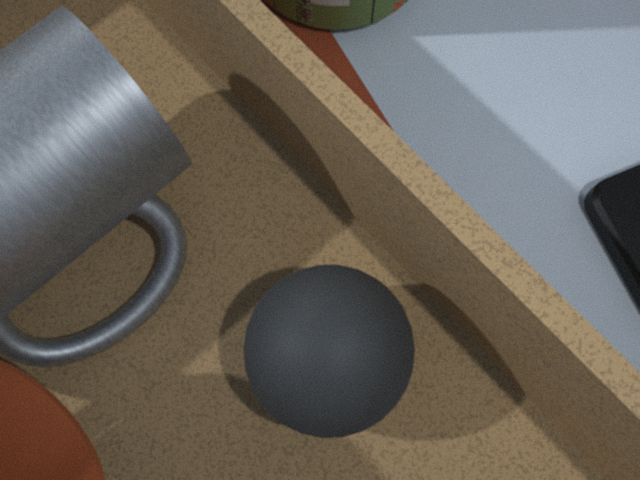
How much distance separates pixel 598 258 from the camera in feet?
0.834

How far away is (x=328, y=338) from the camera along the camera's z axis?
0.613 feet

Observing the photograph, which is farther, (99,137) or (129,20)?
(129,20)

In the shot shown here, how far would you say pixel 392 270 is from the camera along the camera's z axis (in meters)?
0.249

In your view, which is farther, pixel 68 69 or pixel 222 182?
pixel 222 182

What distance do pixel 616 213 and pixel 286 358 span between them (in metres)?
0.144

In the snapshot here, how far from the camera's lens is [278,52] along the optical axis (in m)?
0.194

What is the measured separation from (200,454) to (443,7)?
0.700ft

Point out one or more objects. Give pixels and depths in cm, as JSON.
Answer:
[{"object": "mug", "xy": [78, 179], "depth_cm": 19.0}]

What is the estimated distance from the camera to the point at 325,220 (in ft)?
0.837

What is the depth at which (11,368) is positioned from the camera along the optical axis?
7.82 inches

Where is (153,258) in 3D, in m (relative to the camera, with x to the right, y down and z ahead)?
(-0.066, 0.007, 0.252)

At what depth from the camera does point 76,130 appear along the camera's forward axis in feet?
0.611

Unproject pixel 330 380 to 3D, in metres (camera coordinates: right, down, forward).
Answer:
(0.003, 0.041, 0.186)

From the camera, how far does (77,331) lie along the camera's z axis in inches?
9.64

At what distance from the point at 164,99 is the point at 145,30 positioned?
3.5 centimetres

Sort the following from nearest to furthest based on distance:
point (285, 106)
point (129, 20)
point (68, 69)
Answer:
point (68, 69), point (285, 106), point (129, 20)

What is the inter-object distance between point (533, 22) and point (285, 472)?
0.708 ft
